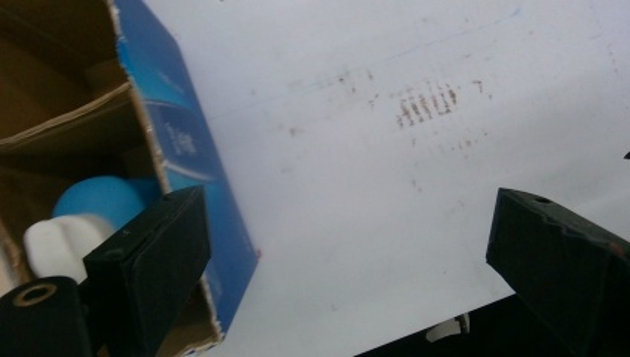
Distance from camera to point x=486, y=122 minus distance to the carton at x=179, y=140: what is it? Tell me briefly.
Answer:
14.0 centimeters farther.
how far away is point x=327, y=310 from the camera in this shot
Answer in a sentence.
Answer:
I'd estimate 35.5 centimeters.
How far do you reckon the carton at x=179, y=140 is from point x=274, y=127? Answer in a sentence.
Answer:
I get 13.5 centimeters.
I want to know how far point x=554, y=67 is from the camera. Tell me briefly.
Answer:
Approximately 36.3 centimeters.
Say how far point x=486, y=122 is from point x=554, y=67. Tell me briefly.
Answer:
About 10.2 centimeters.
How far would I have to move to get from point x=327, y=310 to point x=535, y=131 in a straight line? Answer in a sentence.
Answer:
I'd say 31.0 centimeters.
